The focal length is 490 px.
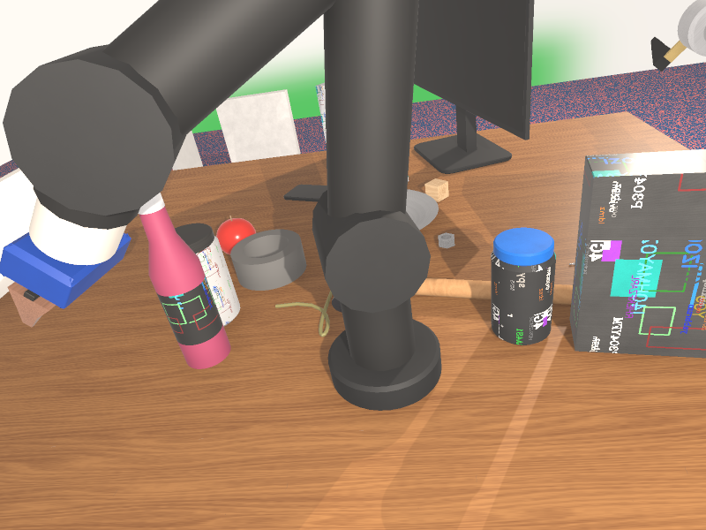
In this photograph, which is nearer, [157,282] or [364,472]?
[364,472]

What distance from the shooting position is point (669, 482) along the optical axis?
41.1 centimetres

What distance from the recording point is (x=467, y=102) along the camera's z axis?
1041 mm

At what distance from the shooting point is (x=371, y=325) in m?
0.49

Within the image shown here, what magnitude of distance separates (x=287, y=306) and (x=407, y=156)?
1.175 ft

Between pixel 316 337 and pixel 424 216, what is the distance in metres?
0.34

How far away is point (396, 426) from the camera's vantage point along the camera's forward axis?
0.50m

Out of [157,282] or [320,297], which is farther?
[320,297]

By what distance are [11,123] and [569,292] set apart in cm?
58.7

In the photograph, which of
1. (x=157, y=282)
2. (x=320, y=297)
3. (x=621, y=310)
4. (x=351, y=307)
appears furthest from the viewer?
(x=320, y=297)

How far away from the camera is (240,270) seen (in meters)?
0.77

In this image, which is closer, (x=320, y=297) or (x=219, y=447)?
(x=219, y=447)

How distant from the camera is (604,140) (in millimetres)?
1097

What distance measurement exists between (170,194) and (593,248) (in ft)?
3.36

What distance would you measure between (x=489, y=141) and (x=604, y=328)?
740 mm

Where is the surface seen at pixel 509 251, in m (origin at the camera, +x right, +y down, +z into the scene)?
(0.167, -0.015, 0.522)

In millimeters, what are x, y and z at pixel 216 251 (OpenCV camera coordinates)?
(-184, -18, 659)

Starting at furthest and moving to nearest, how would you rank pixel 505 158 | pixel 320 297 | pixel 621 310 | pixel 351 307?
pixel 505 158 → pixel 320 297 → pixel 621 310 → pixel 351 307

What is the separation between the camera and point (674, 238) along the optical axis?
460 mm

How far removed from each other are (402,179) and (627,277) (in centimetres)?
25.6

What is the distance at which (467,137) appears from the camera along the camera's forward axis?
3.662ft

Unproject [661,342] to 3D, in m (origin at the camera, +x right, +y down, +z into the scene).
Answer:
(0.330, 0.083, 0.522)

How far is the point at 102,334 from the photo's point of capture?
2.402 feet
